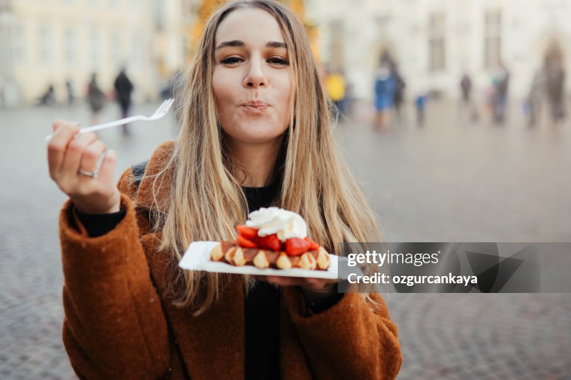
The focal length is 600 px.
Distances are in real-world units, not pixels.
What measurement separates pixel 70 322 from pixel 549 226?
19.8 ft

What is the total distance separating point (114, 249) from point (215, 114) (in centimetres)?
53

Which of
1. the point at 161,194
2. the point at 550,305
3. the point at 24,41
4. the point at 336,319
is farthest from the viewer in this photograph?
the point at 24,41

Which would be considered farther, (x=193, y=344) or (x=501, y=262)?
(x=501, y=262)

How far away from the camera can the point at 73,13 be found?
37203mm

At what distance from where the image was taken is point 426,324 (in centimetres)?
420

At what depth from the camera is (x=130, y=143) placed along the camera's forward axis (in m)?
13.9

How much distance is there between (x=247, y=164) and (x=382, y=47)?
3897 cm

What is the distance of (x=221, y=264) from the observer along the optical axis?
128cm

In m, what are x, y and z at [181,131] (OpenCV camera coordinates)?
(-0.30, -0.17, 1.71)

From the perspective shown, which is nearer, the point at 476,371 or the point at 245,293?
the point at 245,293

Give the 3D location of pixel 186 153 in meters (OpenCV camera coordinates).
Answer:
(-0.27, -0.10, 1.65)

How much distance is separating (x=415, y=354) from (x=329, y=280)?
8.87 ft

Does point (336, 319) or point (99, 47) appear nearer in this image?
point (336, 319)

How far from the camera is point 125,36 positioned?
4044 cm

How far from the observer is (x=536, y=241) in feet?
19.5

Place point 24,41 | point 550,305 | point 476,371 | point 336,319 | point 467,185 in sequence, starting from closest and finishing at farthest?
point 336,319 < point 476,371 < point 550,305 < point 467,185 < point 24,41

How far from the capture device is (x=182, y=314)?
1.46 metres

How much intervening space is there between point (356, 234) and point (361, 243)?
1.2 inches

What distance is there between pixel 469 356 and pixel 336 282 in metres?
2.71

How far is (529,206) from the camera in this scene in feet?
24.4

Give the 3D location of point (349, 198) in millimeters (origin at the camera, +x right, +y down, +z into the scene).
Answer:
(184, 24, 1730)

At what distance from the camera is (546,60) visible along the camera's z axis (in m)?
31.8
